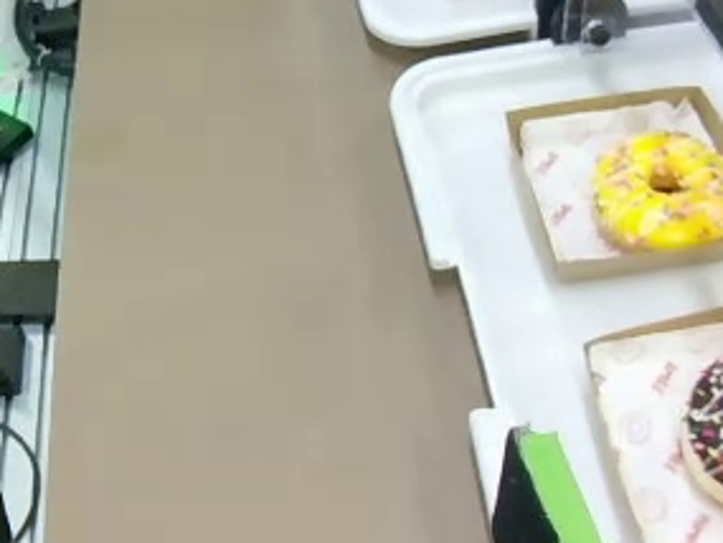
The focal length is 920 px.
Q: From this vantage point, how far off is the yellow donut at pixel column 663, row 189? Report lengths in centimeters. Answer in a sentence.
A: The distance from the camera to the yellow donut at pixel column 663, row 189 is 55.3 centimetres.
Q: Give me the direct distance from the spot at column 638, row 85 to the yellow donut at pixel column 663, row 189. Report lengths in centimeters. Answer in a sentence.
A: The direct distance between the spot at column 638, row 85 and the yellow donut at pixel column 663, row 189 works out to 10.7 centimetres.
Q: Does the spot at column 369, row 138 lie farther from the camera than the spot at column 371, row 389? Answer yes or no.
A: Yes
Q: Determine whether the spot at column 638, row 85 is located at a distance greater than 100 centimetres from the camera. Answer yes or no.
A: No
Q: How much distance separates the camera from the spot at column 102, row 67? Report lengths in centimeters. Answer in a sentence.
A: The camera sees the spot at column 102, row 67 at a depth of 72.5 centimetres.
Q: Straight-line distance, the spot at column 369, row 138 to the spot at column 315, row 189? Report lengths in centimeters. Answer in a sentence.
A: Measured in 3D, the distance from the spot at column 369, row 138 to the spot at column 315, row 189 is 5.8 centimetres.
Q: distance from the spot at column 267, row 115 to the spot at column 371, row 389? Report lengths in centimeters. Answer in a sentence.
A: The spot at column 267, row 115 and the spot at column 371, row 389 sit about 24.4 centimetres from each other.
